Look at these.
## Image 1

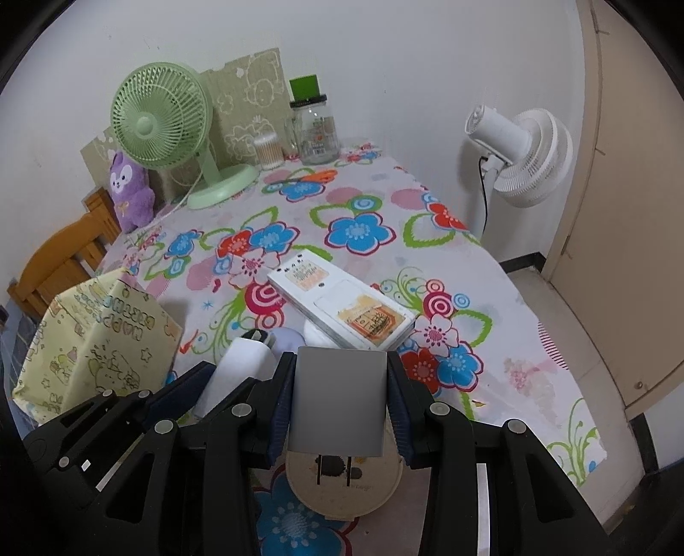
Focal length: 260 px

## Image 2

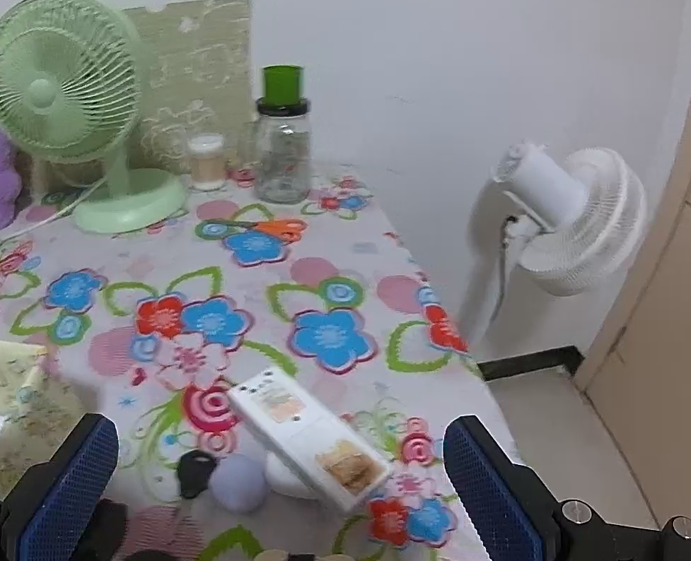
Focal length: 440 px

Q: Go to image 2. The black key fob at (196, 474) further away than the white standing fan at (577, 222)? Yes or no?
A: no
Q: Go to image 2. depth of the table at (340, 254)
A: Close to 50.7 cm.
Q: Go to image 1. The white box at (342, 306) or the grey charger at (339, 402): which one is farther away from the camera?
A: The more distant is the white box.
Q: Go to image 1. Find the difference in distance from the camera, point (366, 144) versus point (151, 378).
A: by 34.9 cm
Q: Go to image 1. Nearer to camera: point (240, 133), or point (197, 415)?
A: Point (197, 415) is nearer the lens.
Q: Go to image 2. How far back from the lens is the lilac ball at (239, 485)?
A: Estimated at 26.6 cm.
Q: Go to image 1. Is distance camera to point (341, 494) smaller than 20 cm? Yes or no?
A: yes
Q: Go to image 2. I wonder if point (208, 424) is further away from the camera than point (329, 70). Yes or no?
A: no
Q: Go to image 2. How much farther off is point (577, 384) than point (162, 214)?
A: By about 77.1 cm.
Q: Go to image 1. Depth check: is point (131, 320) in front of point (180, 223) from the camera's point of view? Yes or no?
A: yes
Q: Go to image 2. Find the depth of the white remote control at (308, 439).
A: The camera is 26.6 cm from the white remote control at (308, 439).
